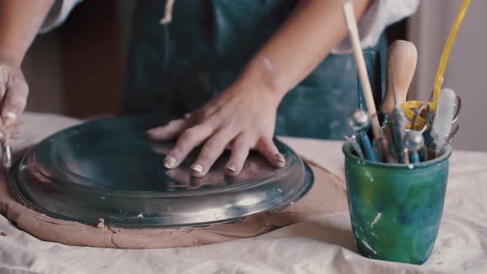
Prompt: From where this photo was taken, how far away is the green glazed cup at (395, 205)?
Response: 92.2 centimeters

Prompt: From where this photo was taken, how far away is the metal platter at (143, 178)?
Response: 109.2 centimeters

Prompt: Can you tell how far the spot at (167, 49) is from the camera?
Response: 153.4 centimeters

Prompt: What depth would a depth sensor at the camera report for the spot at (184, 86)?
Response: 154.1 centimeters

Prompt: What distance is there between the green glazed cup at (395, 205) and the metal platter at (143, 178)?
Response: 33.4 centimeters

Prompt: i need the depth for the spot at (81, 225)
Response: 103.5 centimeters

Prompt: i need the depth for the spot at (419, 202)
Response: 92.2 centimeters

